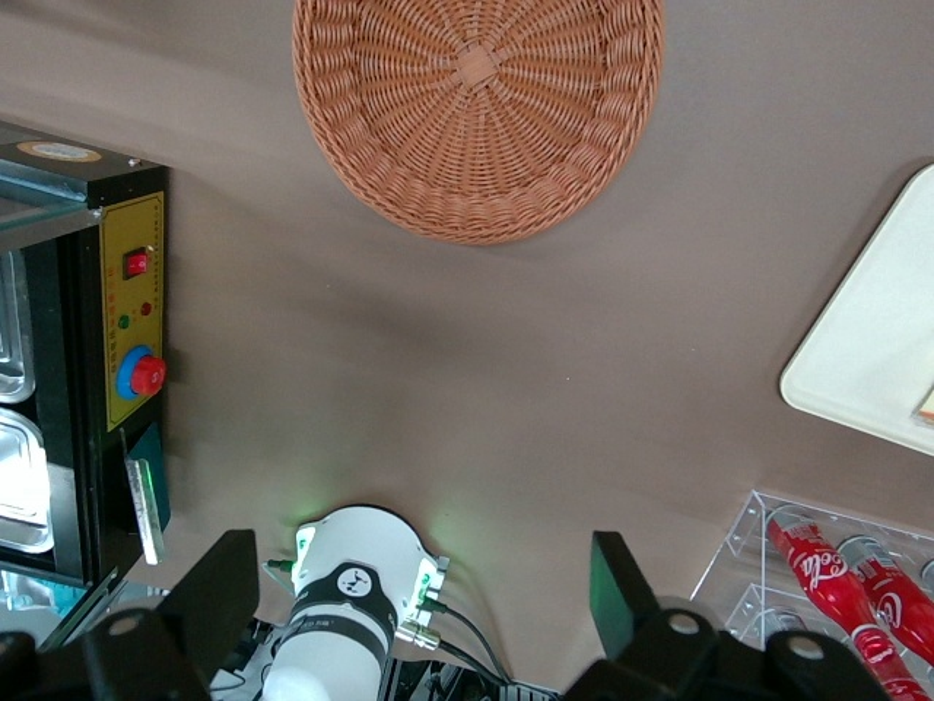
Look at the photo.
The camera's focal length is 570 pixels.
Operator: For the fingers to point straight at the basket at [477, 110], how much horizontal and vertical travel is needed?
a: 21 mm right; 212 mm down b: 21 mm left; 212 mm up c: 21 mm left; 212 mm down d: 21 mm right; 212 mm up
Robot: d
Operator: What distance along the pointing axis separates the jaws from the basket?
a: 376 mm b: 37 mm c: 174 mm d: 81 mm
Robot: a
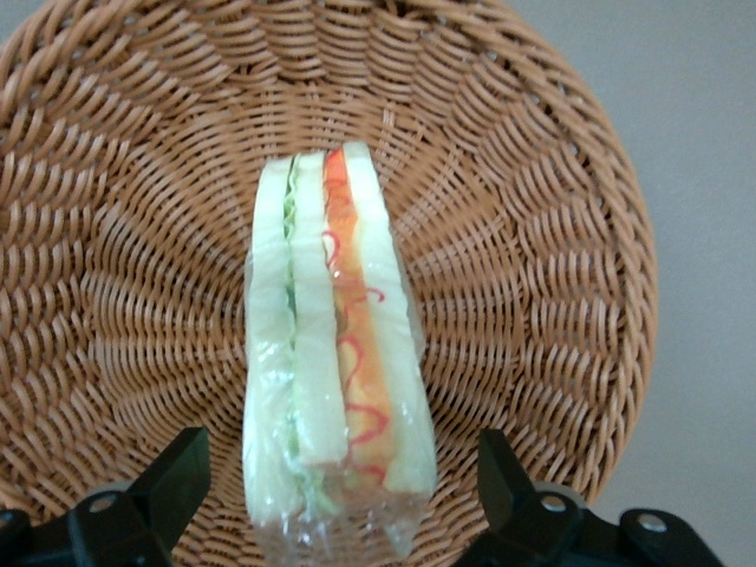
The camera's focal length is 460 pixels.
Operator: For the fingers to point straight at the basket at [530, 235], how much horizontal and vertical travel is needed?
a: 82 mm left; 68 mm down b: 82 mm right; 68 mm down c: 82 mm left; 68 mm up d: 82 mm right; 68 mm up
Robot: d
Operator: What distance along the pointing axis separates the jaws from the basket at [530, 235]?
a: 62 mm b: 29 mm
Robot: a
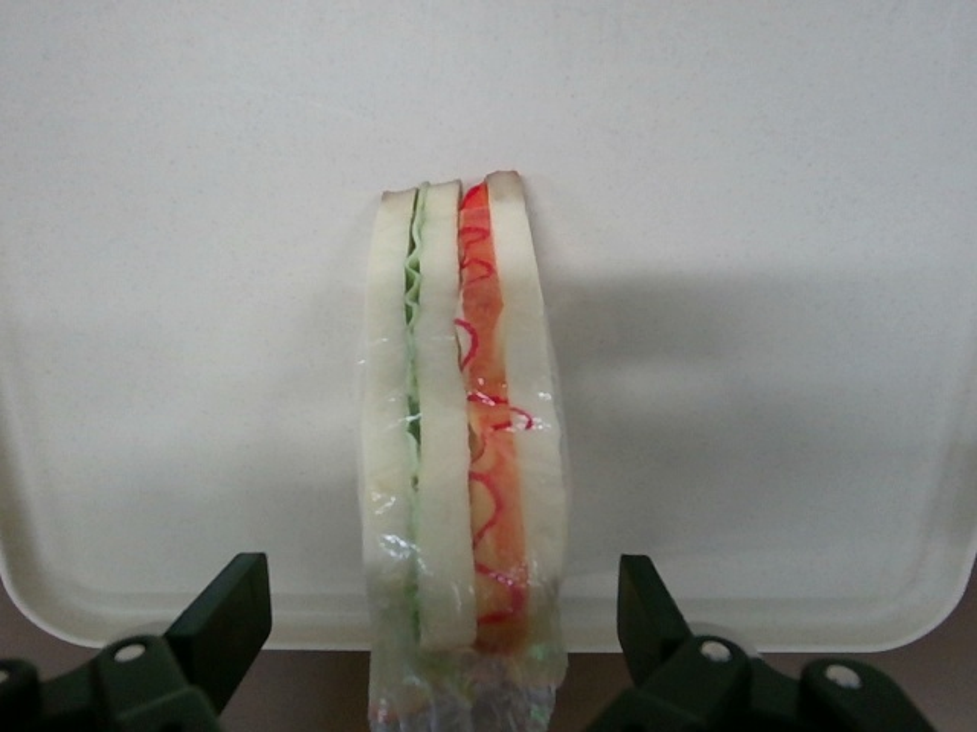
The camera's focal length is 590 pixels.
Operator: For the fingers to point straight at the sandwich, how much horizontal and vertical travel is needed?
a: 4 mm right; 40 mm down b: 4 mm right; 40 mm up
Robot: b
Operator: What distance along the pointing axis separates the jaws from the tray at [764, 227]?
a: 54 mm b: 29 mm c: 99 mm
Robot: a
